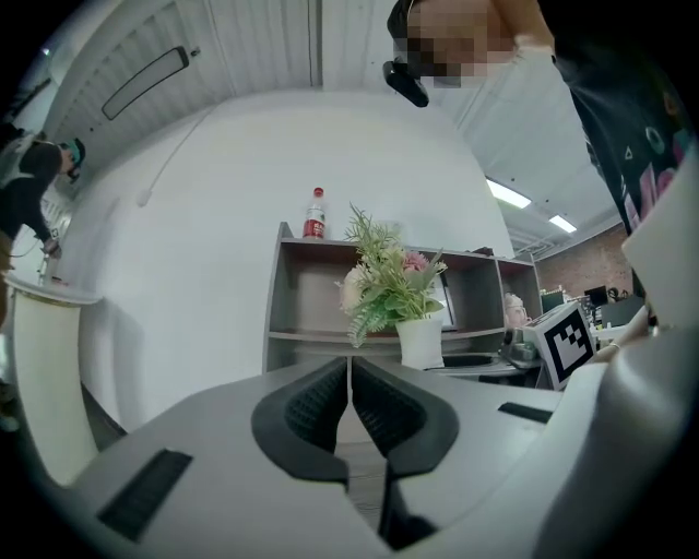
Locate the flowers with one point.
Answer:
(388, 283)

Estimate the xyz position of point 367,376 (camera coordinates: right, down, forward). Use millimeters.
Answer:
(9, 54, 81)

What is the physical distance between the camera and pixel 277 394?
56mm

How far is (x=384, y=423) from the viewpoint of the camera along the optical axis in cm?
6.7

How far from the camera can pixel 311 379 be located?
0.07 meters

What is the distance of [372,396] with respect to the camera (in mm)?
77

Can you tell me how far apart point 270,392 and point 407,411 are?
0.06 metres

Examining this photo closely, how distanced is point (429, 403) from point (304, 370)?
64 mm

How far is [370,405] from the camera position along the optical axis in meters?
0.08

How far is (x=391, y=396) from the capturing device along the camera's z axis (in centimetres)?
6.4

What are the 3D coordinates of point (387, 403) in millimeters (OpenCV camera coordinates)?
(18, 61, 67)

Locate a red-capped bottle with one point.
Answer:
[317, 213]

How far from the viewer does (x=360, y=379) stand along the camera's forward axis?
8.8 centimetres

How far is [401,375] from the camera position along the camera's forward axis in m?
0.07

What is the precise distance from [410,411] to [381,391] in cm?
1.9
